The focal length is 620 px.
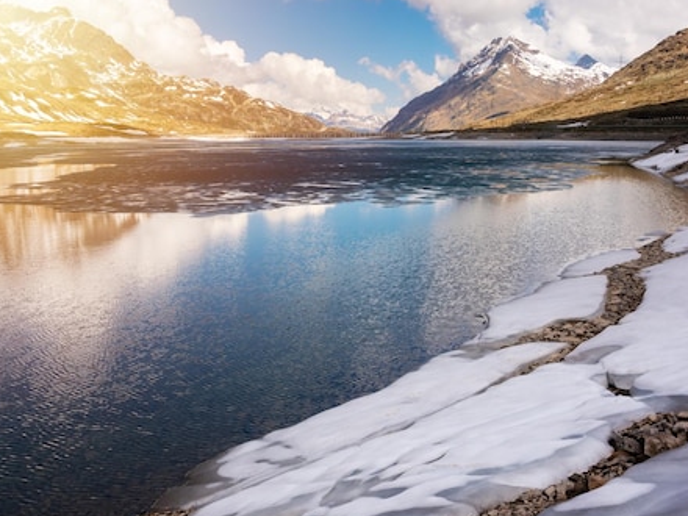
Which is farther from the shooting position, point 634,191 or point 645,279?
point 634,191

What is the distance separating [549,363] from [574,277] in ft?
31.9

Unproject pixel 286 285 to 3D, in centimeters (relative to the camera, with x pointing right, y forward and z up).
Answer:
(-222, 2400, -105)

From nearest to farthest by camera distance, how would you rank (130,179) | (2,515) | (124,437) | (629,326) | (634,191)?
(2,515) → (124,437) → (629,326) → (634,191) → (130,179)

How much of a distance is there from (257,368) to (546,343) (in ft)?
24.5

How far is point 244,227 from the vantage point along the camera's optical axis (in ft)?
121

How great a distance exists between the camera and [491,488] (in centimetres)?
890

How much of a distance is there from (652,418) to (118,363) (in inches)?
484

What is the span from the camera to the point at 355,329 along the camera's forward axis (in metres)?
18.9

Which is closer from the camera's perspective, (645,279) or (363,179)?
(645,279)

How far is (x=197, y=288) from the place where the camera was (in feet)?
76.5

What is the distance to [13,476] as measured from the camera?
1111cm

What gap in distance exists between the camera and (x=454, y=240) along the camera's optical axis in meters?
32.5

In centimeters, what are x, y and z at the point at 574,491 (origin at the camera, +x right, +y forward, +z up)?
(311, 867, -316)

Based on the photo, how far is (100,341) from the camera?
693 inches

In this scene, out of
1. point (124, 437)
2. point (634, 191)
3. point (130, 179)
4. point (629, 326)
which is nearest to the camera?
point (124, 437)

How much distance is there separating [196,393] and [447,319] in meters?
8.63

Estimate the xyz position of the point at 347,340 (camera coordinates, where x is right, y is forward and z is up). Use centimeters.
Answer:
(10, 1796, -235)

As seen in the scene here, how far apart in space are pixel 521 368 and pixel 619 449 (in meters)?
5.33

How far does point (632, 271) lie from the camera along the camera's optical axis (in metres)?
23.4

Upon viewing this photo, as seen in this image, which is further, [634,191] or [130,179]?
[130,179]

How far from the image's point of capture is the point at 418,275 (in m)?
25.1

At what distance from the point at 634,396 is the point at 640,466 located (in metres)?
3.25
